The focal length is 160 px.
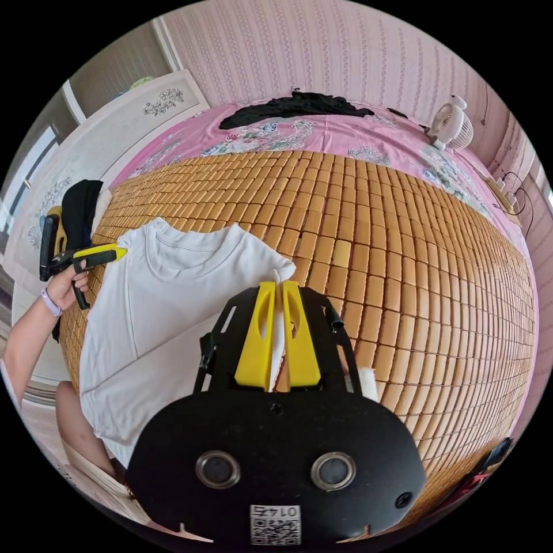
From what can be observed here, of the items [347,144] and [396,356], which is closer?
[396,356]

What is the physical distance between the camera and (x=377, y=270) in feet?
0.622

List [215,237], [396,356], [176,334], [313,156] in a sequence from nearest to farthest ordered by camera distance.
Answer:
1. [396,356]
2. [176,334]
3. [215,237]
4. [313,156]

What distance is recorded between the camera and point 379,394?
0.439 ft

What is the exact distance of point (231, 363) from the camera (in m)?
0.063

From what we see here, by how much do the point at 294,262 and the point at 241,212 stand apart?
0.132m

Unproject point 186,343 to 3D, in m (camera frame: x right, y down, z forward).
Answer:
(-0.125, 0.084, 0.191)

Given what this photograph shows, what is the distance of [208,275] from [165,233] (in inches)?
6.36

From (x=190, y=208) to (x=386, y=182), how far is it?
413 millimetres

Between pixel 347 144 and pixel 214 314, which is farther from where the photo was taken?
pixel 347 144

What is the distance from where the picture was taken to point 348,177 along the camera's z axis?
261 mm

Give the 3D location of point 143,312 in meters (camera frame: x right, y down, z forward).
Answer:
(-0.230, 0.052, 0.216)

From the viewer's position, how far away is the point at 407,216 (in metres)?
0.213

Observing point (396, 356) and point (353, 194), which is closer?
point (396, 356)

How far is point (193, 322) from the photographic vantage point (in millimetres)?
199

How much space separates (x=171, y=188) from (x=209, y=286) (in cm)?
35.3

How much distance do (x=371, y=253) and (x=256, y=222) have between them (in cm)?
17.8

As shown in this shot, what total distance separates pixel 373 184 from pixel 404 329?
26.6 cm

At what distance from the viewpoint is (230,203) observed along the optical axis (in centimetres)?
27.2

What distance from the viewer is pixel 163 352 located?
189 mm

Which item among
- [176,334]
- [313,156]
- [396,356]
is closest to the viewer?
[396,356]

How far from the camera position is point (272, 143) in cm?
35.6

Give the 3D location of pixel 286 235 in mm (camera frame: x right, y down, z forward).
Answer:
(12, -66, 227)
